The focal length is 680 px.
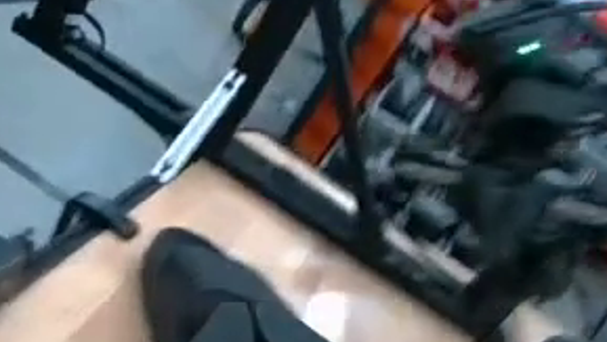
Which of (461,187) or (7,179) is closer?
(461,187)

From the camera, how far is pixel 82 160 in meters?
2.04

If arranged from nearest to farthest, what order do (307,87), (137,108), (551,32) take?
1. (551,32)
2. (137,108)
3. (307,87)

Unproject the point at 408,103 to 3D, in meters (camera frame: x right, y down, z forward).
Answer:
(0.305, -0.200, 2.177)

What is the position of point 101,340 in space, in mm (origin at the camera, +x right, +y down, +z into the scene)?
(-131, 111, 425)

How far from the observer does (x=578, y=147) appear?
61.4 centimetres

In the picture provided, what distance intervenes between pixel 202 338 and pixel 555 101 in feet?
1.83

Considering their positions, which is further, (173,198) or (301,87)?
(301,87)

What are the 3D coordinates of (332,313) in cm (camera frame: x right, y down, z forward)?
(2.5, 13.0, 63.0)

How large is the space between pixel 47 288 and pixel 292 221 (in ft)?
1.13

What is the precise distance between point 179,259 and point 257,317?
0.39 m

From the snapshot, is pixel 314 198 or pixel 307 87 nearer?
pixel 314 198

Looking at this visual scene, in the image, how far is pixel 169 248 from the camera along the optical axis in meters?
0.49

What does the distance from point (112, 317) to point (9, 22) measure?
2496 millimetres

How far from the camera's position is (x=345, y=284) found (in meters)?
0.69

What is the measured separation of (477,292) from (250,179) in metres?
0.27

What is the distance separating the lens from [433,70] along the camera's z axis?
86.22 inches

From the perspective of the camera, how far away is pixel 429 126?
216.2 cm

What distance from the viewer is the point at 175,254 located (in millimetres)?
480

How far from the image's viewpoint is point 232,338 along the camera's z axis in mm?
88

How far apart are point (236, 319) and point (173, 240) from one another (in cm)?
41.4

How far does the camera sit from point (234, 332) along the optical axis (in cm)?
9.0

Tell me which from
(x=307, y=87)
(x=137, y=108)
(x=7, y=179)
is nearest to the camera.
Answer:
(x=137, y=108)
